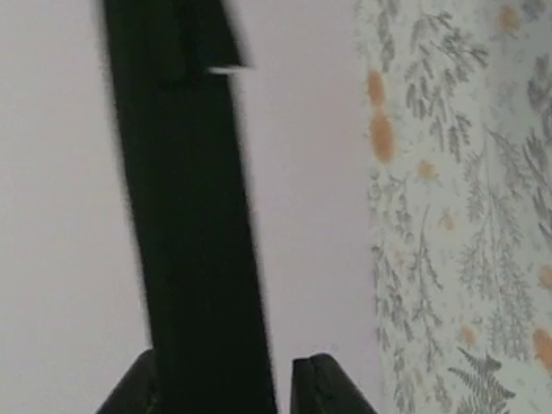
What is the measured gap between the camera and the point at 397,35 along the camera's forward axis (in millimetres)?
498

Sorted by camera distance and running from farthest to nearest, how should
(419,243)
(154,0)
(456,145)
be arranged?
(419,243), (456,145), (154,0)

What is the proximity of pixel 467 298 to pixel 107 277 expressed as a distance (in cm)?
27.1

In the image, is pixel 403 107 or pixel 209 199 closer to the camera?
pixel 209 199

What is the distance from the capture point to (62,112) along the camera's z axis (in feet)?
1.64

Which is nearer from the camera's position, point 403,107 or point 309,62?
point 403,107

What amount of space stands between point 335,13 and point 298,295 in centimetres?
24.0

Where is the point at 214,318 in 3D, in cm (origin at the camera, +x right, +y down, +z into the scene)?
(-0.6, 1.1, 7.1)

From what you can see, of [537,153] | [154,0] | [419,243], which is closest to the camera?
[154,0]

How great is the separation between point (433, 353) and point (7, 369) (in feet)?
1.08

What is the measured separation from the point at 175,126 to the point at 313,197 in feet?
1.70

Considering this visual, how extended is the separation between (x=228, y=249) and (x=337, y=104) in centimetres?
51.1

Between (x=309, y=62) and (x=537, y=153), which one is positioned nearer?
(x=537, y=153)

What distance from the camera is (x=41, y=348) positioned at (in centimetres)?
53.7

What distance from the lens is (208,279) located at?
71 millimetres

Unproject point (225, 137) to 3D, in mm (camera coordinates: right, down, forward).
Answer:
(-5, -7, 68)

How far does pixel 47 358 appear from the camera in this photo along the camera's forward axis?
54.1 centimetres

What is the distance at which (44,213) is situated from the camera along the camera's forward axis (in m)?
0.51

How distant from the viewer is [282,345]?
0.60m

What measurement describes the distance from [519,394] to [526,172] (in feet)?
0.47

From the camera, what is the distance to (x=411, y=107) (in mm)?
498

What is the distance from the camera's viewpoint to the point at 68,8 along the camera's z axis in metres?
0.48

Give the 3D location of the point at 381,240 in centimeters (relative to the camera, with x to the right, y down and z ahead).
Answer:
(8.8, 2.7, 58.9)
